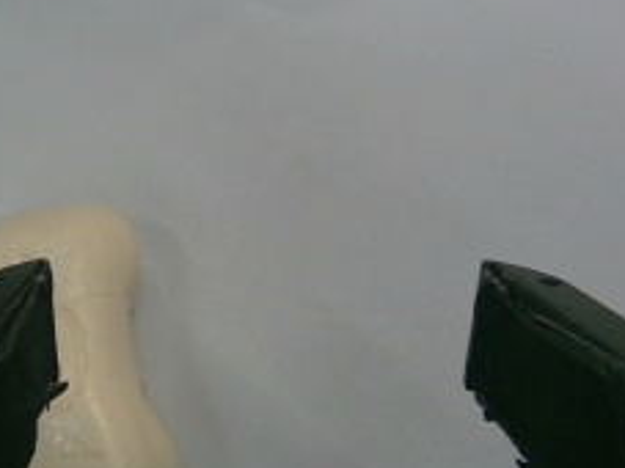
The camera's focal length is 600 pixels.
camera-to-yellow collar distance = not in frame
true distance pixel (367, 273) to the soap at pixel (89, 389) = 9 centimeters
